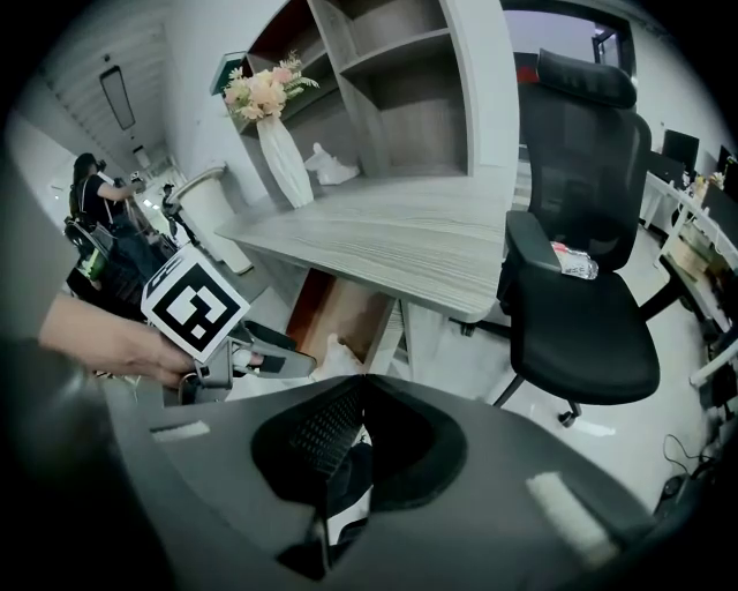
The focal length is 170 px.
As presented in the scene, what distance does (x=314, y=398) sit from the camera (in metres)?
0.075

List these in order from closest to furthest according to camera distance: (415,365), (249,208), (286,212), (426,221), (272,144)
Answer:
(426,221), (272,144), (286,212), (415,365), (249,208)

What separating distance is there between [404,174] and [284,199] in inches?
16.19

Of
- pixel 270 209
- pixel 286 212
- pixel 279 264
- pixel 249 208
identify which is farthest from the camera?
pixel 279 264

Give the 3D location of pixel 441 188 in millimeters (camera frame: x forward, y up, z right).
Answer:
(247, 165, 121)

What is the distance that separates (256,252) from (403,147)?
769 mm

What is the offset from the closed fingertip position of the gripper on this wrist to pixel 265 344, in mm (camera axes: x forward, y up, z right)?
(47, 1, -91)

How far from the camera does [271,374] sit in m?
0.162

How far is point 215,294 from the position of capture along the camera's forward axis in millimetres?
107

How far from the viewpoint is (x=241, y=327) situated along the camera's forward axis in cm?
14.2

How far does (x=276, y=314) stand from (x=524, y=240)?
1192 mm

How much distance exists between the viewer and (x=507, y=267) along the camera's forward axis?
367 millimetres

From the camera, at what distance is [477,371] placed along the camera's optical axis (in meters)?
0.637

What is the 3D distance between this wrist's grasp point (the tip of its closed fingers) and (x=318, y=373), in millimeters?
230

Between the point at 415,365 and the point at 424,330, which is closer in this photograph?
the point at 424,330

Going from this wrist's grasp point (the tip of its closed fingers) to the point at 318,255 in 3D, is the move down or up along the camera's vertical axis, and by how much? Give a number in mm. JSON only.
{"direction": "up", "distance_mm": 92}

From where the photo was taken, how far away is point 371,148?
380mm

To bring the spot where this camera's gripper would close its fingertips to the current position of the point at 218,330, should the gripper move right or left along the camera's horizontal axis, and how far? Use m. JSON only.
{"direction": "left", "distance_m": 0.105}

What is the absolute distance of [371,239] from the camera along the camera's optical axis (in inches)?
7.20

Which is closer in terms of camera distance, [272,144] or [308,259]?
[308,259]

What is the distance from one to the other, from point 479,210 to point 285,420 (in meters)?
0.251

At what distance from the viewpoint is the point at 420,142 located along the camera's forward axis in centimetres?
36.5

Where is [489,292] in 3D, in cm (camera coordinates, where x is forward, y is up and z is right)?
(10.3, -0.1, 8.2)

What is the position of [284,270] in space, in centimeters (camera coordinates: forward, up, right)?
(92.4, 11.2, -45.7)

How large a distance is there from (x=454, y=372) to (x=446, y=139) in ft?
2.691

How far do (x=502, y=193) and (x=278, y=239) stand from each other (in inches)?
14.02
